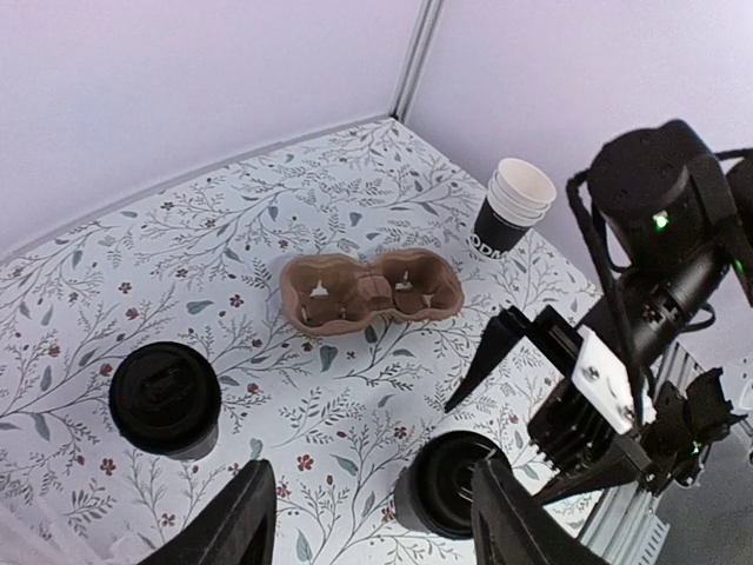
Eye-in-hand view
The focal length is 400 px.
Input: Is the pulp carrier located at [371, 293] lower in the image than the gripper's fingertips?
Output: Nope.
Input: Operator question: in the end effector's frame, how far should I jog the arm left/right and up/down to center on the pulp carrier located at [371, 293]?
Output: Left: 4 millimeters, down: 122 millimeters.
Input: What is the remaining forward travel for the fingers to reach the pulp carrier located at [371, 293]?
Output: 333 millimeters.
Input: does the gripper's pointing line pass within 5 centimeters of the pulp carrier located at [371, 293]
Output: Nope.
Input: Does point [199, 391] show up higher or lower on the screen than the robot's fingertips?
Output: Higher.
